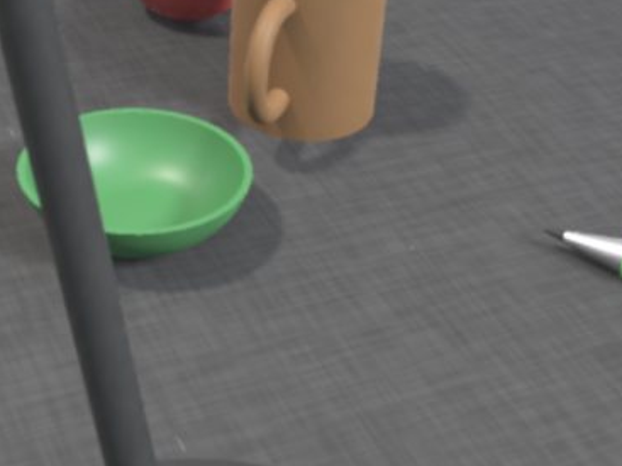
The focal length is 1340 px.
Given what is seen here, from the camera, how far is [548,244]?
1.861 ft

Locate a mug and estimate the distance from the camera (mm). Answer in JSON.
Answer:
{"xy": [307, 24], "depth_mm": 586}

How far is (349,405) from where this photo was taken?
47.8 centimetres

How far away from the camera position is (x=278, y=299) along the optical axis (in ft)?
1.72

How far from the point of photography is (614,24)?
747 millimetres

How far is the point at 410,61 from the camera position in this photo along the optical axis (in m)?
0.69

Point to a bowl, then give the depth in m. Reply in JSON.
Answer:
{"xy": [158, 178], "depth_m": 0.576}

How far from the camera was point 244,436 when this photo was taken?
462 mm

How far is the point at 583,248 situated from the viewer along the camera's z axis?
21.72 inches
